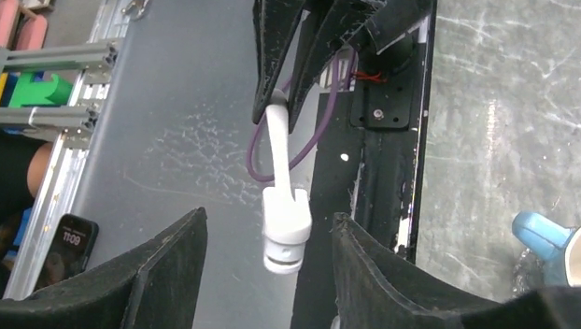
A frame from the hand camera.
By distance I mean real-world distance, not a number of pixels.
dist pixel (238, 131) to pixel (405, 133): 220 millimetres
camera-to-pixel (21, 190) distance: 802 millimetres
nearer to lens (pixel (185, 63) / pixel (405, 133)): pixel (405, 133)
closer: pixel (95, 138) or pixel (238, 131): pixel (238, 131)
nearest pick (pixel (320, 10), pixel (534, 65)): pixel (320, 10)
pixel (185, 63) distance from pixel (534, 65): 472 millimetres
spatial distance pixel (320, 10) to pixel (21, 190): 830 millimetres
